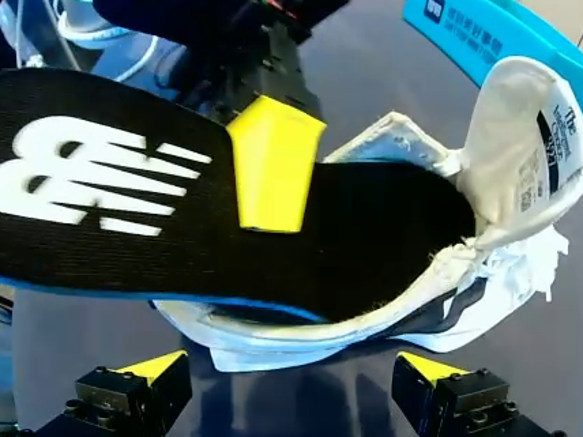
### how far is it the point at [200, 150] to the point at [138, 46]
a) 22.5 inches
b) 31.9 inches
a

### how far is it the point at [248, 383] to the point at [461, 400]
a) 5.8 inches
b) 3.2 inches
a

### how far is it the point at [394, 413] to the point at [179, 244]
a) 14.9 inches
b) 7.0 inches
b

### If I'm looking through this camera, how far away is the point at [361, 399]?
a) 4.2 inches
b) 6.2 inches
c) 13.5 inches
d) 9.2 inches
b

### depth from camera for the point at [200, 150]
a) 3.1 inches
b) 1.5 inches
a

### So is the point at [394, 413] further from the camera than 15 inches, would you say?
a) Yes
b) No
b

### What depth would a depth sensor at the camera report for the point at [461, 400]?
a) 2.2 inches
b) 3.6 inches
a

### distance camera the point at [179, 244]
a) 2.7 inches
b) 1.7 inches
a

